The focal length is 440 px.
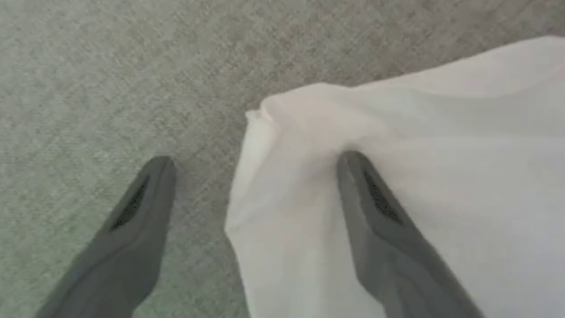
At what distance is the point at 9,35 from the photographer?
12.0 cm

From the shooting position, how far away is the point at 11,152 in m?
0.115

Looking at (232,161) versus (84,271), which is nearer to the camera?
(84,271)

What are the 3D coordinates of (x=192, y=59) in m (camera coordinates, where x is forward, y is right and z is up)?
(0.108, -0.023, 0.025)

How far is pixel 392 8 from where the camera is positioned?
102mm

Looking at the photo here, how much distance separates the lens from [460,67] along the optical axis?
0.100m

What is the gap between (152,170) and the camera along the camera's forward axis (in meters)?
0.092

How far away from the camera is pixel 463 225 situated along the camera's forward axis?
100 millimetres

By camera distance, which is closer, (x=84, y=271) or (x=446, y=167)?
(x=84, y=271)

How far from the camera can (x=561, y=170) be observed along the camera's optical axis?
0.319ft

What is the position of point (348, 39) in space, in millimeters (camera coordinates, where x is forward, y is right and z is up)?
(102, 16, 28)

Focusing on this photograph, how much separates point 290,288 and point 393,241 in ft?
0.113

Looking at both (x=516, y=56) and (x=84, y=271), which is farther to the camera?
(x=516, y=56)

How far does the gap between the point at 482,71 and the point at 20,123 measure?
0.387 ft

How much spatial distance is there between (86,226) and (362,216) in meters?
0.068

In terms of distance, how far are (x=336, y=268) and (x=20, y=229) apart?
0.259 ft

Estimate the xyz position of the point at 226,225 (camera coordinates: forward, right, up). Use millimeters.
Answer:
(105, -13, -15)

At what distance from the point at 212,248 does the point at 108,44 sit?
0.195 ft

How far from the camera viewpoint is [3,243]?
0.112m

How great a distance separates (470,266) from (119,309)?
0.234 ft

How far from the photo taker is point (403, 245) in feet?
0.253
